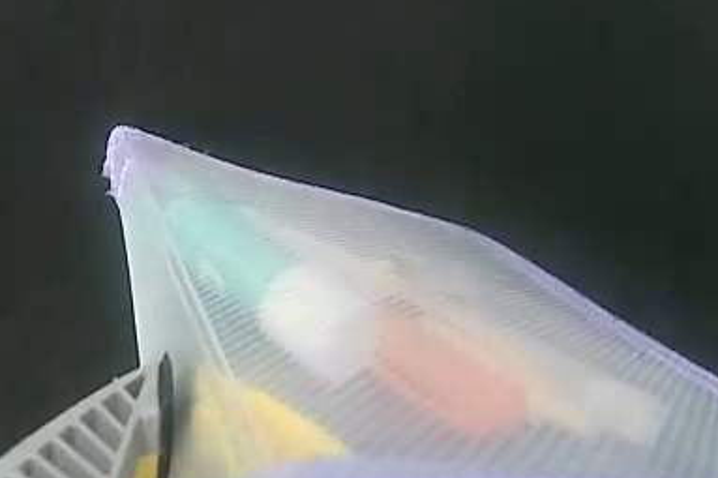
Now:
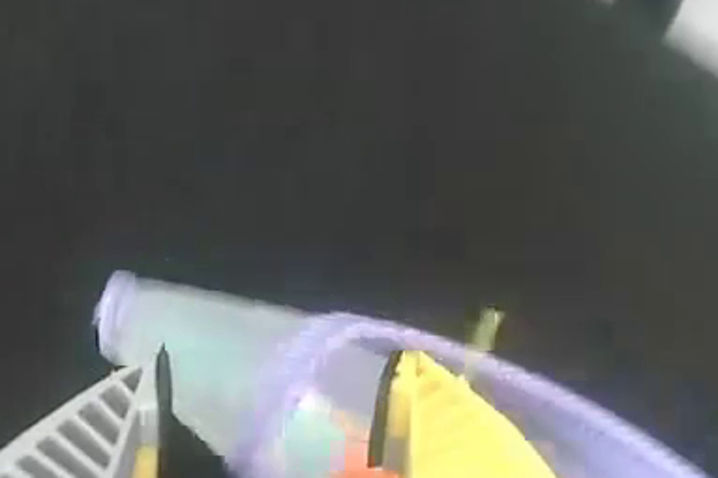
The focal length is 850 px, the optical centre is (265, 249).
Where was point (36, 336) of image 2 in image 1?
[55, 198]
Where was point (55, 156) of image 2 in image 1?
out of view
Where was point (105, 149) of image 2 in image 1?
out of view
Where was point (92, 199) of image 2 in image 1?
[79, 32]
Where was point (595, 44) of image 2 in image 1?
out of view
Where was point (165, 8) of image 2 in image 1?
out of view
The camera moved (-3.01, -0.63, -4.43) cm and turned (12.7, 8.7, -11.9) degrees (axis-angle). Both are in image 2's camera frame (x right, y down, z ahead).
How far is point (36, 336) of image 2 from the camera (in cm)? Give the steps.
Match in image 1: (55, 198)
Lens distortion: small
Corrected for the turn = (55, 198) rotated by (-12.7, -8.7, 11.9) degrees = (-94, 330)
Disparity in x = -94 - 36 = -130 px
Pixels from centre = -94 - 265 = -359 px
Depth = (focal length × move right - pixels from centre × move ahead) / disparity = (850 × (-3.01) - (-359) × (-4.43)) / (-130) = (-2558.5 - 1590.37) / (-130) = -4148.87 / (-130) = 31.9 cm
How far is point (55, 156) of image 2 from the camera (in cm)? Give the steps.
Match in image 1: out of view, so can't triangulate
Depth by eye ≈ 33.5 cm
